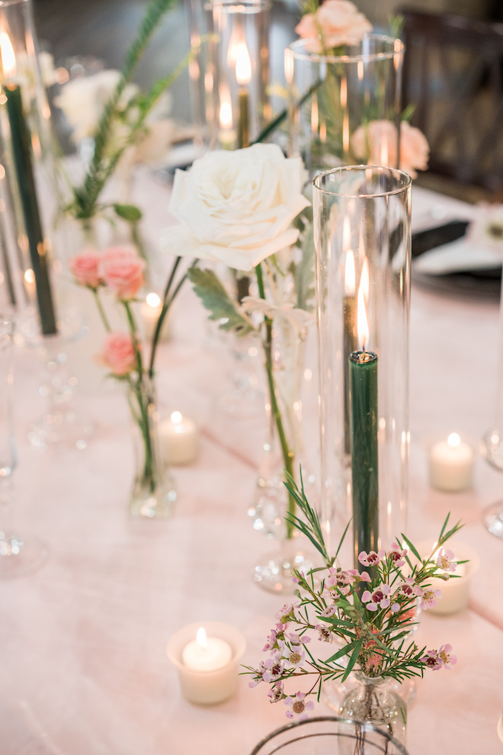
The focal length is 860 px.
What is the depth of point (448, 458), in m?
0.990
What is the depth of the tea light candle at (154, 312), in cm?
136.0
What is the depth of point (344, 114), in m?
0.952
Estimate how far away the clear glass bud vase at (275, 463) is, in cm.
86.0
